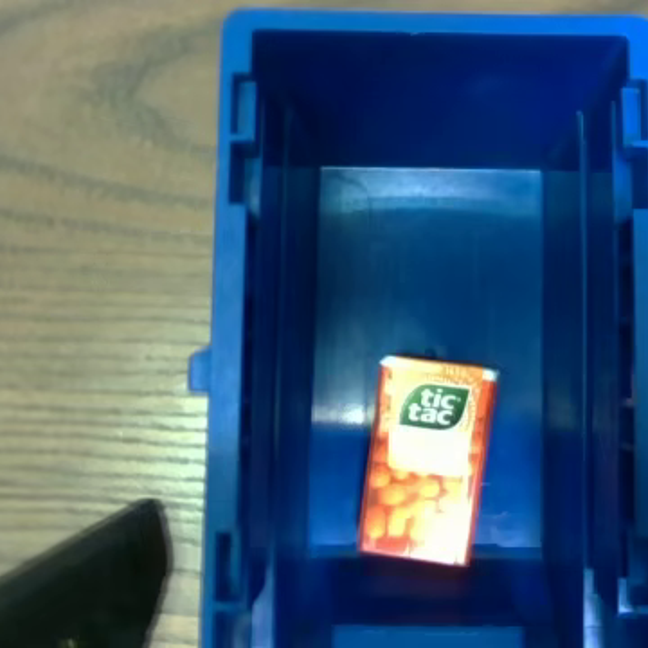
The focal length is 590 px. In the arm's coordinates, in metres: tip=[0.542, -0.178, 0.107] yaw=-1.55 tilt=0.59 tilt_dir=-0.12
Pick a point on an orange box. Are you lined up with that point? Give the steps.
Orange box: pixel (434, 395)
Spot straight below the gripper: (405, 477)
Error right in the image ~ 0.008 m
Error up in the image ~ 0.024 m
Image right, in the arm's axes = (cos(yaw), sin(yaw)) = (cos(-1.55), sin(-1.55)) = (0.021, -1.000)
Image up, in the arm's axes = (-sin(yaw), cos(yaw)) = (1.000, 0.021)
Move = error right * image right + error up * image up = 0.008 * (0.021, -1.000) + 0.024 * (1.000, 0.021) = (0.024, -0.007) m
New position = tip + move = (0.542, -0.178) + (0.024, -0.007) = (0.566, -0.185) m
Length of the move = sqrt(0.024**2 + (-0.007)**2) = 0.025 m
Lined up (within 0.02 m)? 0.025 >= 0.02, so no
